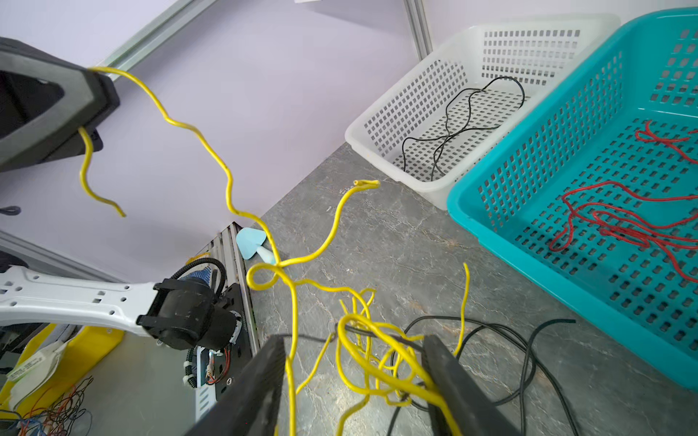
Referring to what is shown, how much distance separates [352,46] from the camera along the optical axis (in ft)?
2.071

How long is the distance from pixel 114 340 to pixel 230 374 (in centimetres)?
44.4

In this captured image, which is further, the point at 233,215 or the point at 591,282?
the point at 233,215

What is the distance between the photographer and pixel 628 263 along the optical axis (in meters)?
0.254

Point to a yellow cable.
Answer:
(229, 189)

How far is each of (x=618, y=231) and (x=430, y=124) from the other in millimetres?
347

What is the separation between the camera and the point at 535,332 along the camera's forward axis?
258mm

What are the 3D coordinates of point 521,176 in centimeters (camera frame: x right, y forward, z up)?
(21.2, 30.8, 3.9)

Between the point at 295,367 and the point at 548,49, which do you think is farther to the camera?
the point at 548,49

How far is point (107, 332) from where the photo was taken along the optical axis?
1.953 ft

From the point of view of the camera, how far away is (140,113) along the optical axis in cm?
49.9

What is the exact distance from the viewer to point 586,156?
33.7 cm

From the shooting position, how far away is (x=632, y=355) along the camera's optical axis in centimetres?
22.0

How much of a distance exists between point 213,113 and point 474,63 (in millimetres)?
580

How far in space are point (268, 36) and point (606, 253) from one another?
67.0 centimetres

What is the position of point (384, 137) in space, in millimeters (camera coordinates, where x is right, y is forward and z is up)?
(66, 513, 142)

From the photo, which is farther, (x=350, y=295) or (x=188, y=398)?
(x=188, y=398)

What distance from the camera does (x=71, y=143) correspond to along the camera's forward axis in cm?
15.3
